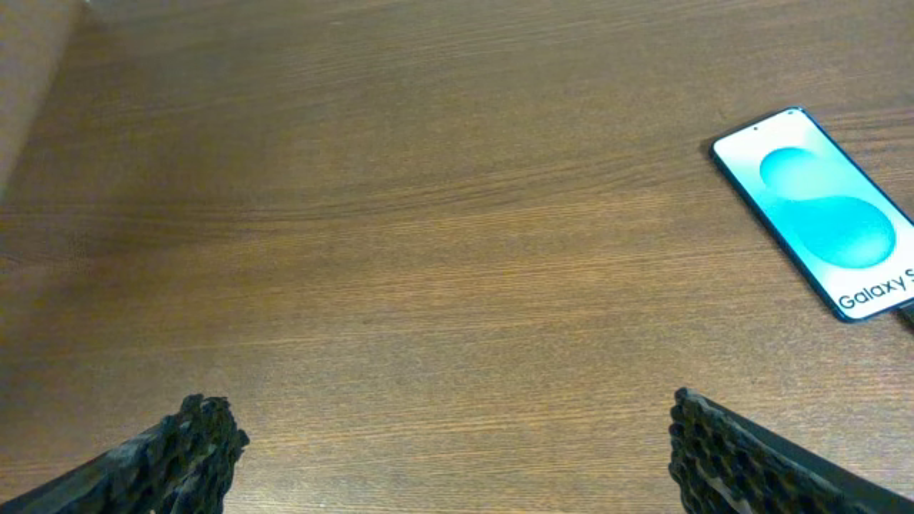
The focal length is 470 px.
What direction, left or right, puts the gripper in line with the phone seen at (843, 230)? Right
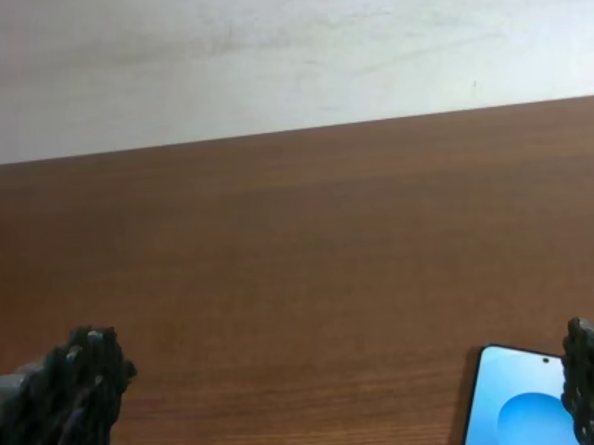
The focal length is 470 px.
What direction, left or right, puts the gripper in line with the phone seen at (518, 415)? Right
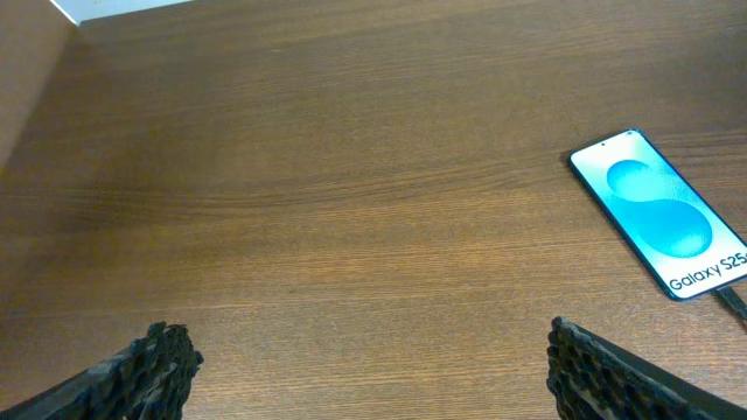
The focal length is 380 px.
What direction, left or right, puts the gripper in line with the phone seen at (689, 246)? Right
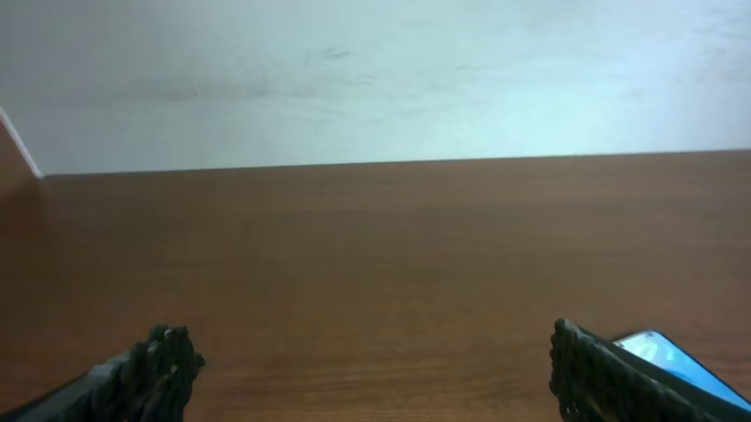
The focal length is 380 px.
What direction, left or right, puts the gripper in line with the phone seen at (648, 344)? Right
